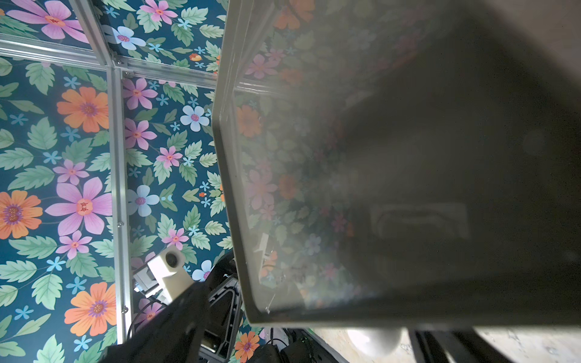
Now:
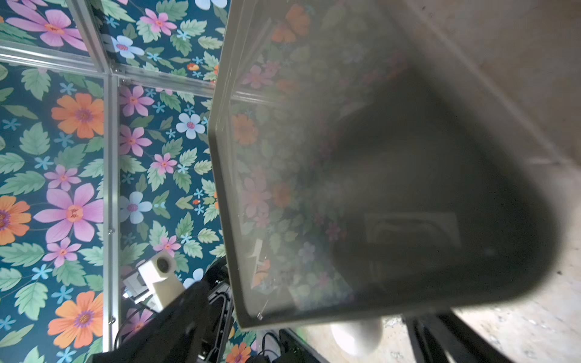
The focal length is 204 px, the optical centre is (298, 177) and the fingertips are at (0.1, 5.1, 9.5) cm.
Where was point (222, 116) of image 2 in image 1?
[226, 107]
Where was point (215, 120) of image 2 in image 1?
[219, 112]
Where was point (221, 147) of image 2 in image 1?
[225, 140]
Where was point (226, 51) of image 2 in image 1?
[228, 40]
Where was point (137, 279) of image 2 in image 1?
[147, 274]
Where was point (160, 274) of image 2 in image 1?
[169, 269]
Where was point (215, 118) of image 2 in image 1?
[218, 110]
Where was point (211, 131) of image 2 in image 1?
[215, 123]
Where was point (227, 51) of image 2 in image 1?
[228, 40]
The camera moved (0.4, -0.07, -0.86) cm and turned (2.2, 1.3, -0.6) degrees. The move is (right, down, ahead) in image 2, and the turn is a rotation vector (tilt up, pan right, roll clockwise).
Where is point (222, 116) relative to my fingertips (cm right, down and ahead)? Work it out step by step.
In image 1: (226, 107)
Lens distortion: small
With the camera's turn undone = (226, 107) rotated by (-2.2, -1.3, 0.6) degrees = (222, 114)
Disparity in y = 114 - 116 = -2 px, too small to triangulate
Estimated depth ~ 19.3 cm
Right of the camera ~ -7.3 cm
Down from the camera ~ -5.4 cm
Offset = (right, down, depth) - fingertips = (-7.3, -5.4, 19.3) - (0.1, 5.1, 9.5) = (-7.4, -10.5, 9.8) cm
Between the fingers? no
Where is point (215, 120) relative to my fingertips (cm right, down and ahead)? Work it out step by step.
In image 1: (219, 112)
Lens distortion: small
With the camera's turn undone = (219, 112) rotated by (-2.2, -1.3, 0.6) degrees = (215, 119)
Disparity in y = 119 - 120 = -1 px, too small to triangulate
Estimated depth ~ 20.4 cm
Right of the camera ~ -8.4 cm
Down from the camera ~ -5.3 cm
Offset = (right, down, depth) - fingertips = (-8.4, -5.3, 20.4) - (0.1, 5.1, 9.5) = (-8.5, -10.4, 10.9) cm
Between the fingers? no
